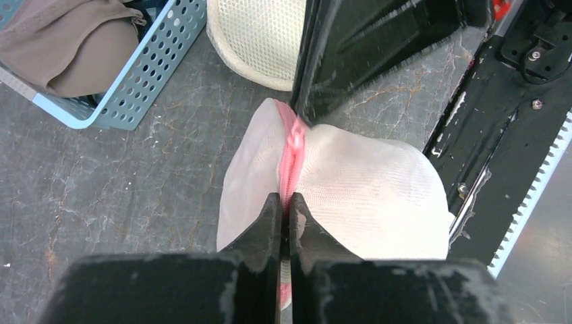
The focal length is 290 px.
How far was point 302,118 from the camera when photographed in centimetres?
13.8

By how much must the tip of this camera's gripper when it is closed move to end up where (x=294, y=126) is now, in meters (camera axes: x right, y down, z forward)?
(0.004, -0.037, -0.005)

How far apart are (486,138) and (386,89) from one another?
0.127 meters

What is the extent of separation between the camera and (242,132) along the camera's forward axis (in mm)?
352

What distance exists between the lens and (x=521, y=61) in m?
0.330

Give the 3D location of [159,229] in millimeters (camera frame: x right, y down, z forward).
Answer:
(-159, 80, 352)

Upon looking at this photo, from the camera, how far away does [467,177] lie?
33.1cm

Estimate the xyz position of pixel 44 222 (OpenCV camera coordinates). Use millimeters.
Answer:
(-309, 74, 362)

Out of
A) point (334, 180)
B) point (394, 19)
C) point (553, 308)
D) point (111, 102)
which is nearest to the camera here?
point (394, 19)

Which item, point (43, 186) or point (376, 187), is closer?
point (376, 187)

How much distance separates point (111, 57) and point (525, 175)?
47.9cm

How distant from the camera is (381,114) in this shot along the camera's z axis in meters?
0.344

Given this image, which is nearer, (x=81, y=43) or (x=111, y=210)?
(x=81, y=43)

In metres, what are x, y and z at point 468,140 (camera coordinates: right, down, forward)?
(0.205, -0.026, 0.334)

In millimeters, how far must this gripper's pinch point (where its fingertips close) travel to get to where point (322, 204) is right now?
24

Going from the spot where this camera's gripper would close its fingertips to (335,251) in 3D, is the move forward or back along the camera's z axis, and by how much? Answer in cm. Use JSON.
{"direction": "back", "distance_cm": 7.2}

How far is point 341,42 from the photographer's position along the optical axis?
0.123m

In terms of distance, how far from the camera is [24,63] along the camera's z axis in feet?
0.951

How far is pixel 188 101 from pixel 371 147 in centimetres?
25.4

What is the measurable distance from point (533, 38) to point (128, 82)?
446 millimetres

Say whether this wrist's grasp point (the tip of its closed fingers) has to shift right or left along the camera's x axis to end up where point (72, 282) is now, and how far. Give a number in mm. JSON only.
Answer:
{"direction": "left", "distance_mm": 22}

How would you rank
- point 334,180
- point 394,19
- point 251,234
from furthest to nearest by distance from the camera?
point 334,180, point 394,19, point 251,234

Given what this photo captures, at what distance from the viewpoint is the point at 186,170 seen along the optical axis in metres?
0.354

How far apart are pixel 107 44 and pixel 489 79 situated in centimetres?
43.2

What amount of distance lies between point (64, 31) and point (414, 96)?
389mm

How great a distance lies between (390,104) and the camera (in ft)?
1.127

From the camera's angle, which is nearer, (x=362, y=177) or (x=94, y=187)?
(x=362, y=177)
